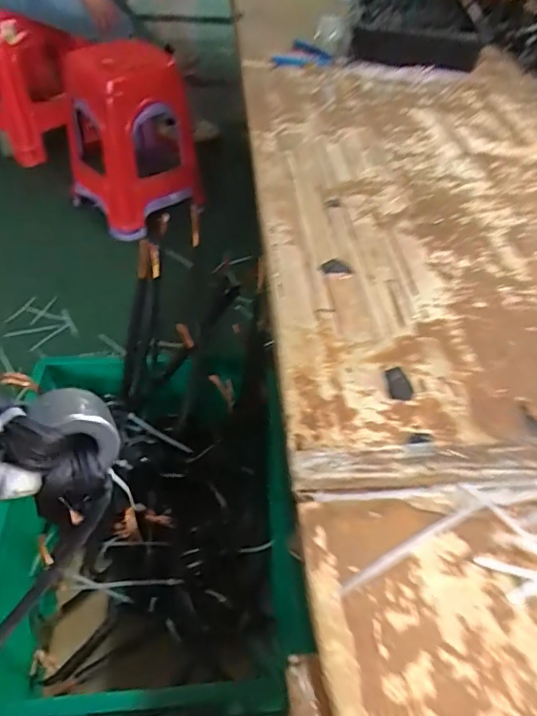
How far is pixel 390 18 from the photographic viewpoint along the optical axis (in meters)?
1.097

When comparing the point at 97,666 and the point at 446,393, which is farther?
the point at 97,666

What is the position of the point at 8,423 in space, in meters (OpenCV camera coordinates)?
(-0.162, 0.041, 0.317)

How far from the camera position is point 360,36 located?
1.032m

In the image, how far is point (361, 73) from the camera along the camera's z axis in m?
0.925

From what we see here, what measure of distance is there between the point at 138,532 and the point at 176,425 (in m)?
0.197

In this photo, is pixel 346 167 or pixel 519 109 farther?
pixel 519 109

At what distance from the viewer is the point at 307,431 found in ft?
1.250

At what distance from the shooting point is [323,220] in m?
0.579

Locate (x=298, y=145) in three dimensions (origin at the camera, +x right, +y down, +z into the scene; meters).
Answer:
(0.042, -0.297, 0.719)

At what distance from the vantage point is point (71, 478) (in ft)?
1.137

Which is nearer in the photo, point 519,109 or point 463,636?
point 463,636

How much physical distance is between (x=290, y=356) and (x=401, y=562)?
0.592 feet

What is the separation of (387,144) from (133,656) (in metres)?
0.811

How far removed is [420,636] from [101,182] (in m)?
1.671

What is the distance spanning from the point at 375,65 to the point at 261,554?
2.909ft

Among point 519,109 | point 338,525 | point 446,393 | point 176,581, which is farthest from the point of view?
point 519,109

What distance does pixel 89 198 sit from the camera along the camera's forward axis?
167.5cm

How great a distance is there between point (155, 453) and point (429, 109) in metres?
0.722

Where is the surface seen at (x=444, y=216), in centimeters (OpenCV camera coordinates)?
(20.5, -16.6, 60.4)

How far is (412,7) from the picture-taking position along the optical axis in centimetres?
114.2

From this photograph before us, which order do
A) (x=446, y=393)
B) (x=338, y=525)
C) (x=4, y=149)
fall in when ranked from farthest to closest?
(x=4, y=149) → (x=446, y=393) → (x=338, y=525)

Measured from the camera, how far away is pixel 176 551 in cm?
81.1
